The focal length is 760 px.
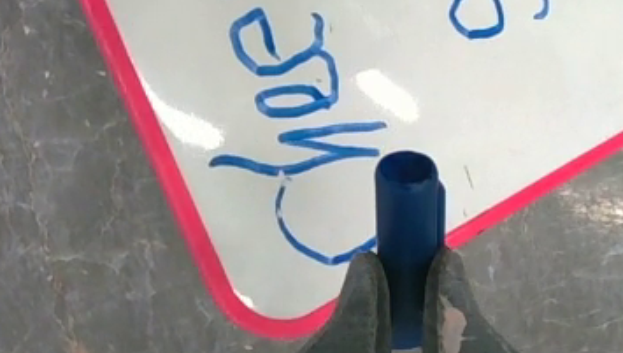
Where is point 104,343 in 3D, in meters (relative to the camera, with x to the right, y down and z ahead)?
(-0.121, 0.100, 0.477)

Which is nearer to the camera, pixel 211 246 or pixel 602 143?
pixel 211 246

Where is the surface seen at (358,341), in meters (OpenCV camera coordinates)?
(0.006, 0.021, 0.098)

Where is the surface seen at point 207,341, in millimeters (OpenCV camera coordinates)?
(-59, 97, 462)

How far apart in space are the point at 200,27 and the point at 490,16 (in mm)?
111

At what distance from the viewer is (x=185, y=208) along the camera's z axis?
22.7cm

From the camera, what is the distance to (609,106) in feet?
0.995

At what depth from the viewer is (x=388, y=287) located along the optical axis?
121 millimetres

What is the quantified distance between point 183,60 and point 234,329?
25.9 centimetres

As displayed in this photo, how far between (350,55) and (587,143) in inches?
4.38

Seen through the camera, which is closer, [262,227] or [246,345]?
[262,227]

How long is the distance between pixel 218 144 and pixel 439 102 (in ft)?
0.269

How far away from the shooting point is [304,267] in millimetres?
241

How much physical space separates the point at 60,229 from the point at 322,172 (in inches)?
10.55

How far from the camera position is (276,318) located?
0.236 m

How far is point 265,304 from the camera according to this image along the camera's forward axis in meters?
0.235

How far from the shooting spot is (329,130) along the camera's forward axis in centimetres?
24.8

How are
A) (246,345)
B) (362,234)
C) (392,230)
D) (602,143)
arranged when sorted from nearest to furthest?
(392,230) → (362,234) → (602,143) → (246,345)

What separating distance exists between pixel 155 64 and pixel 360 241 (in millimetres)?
84

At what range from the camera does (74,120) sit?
451 millimetres

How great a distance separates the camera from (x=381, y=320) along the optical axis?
0.354 feet

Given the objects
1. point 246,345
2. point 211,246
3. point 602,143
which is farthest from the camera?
point 246,345

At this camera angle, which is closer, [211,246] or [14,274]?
[211,246]
